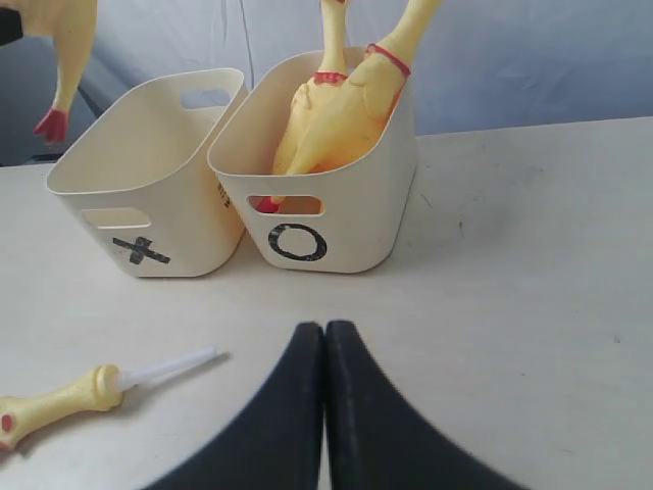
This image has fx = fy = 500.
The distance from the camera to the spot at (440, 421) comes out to 39.5 cm.
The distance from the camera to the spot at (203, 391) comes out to 47.0 cm.
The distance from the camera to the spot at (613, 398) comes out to 37.5 cm.
